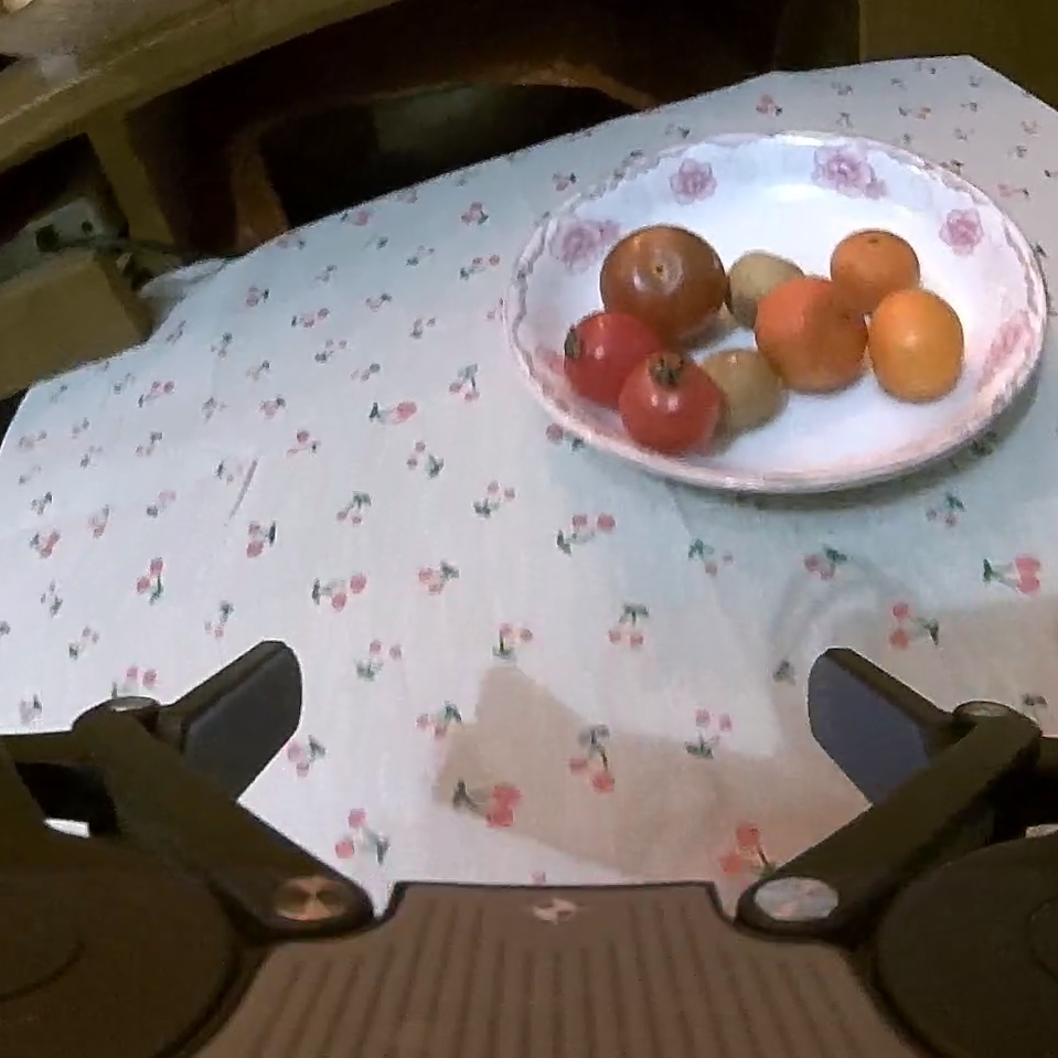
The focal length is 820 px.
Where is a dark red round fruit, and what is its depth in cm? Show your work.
Position in the image: (610, 342)
Edges: (575, 389), (633, 315)
Size in the image = sqrt((633 - 575)^2 + (389 - 315)^2) = 94 px
True size: about 2.9 cm
Distance from the camera = focal length * true size / size in the image = 820 * 2.9 / 94 = 25.3 cm
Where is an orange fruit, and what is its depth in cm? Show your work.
Position in the image: (812, 338)
Edges: (774, 288), (849, 383)
Size in the image = sqrt((849 - 774)^2 + (383 - 288)^2) = 121 px
True size: about 3.7 cm
Distance from the camera = focal length * true size / size in the image = 820 * 3.7 / 121 = 25.1 cm
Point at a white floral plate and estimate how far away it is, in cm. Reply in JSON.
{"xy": [794, 193], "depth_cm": 31.3}
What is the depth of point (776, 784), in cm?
18.7
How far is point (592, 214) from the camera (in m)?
0.311
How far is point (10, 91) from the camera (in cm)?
34.4
